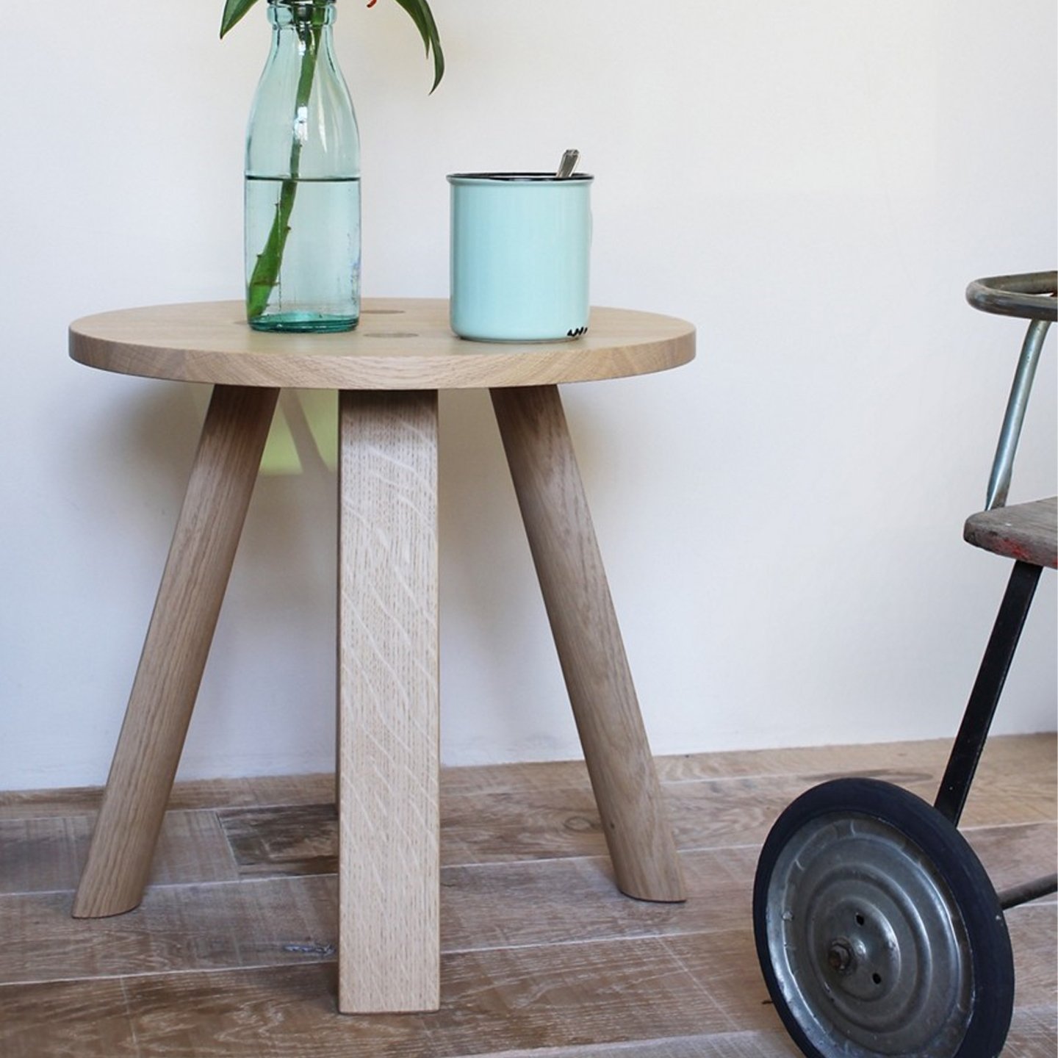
What would you say the width of the wooden table leg near (389, 704) is? Use meters. Leave out the unit. Answer: 0.06
What is the depth value of the round wooden side table? Use meters. Leave out the unit. Answer: 1.45
What's the camera's distance to the mint green enamel mug? Use meters. Leave out the unit. Answer: 1.45
Check which is bigger: the wooden table leg near (389, 704) or the mug rim. Answer: wooden table leg
Determine whether the mint green enamel mug is wider than 0.11 m. Write 1 for yes and 0 for no. Answer: 0
What is the length of the round wooden side table at its widest or tallest, whichever is longer? Use meters. Leave out the unit. Answer: 0.43
